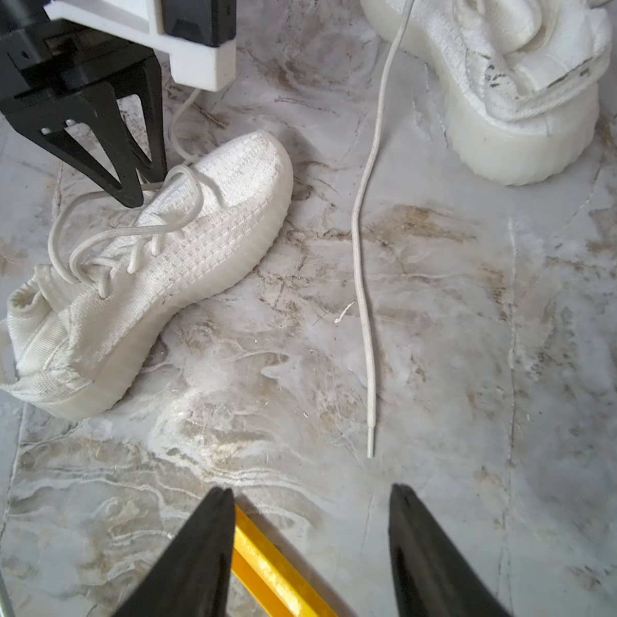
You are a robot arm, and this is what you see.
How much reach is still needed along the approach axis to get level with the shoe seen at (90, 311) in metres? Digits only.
0.12
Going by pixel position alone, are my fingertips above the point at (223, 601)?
yes
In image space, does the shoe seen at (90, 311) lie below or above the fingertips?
above
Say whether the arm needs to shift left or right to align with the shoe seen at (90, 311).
left
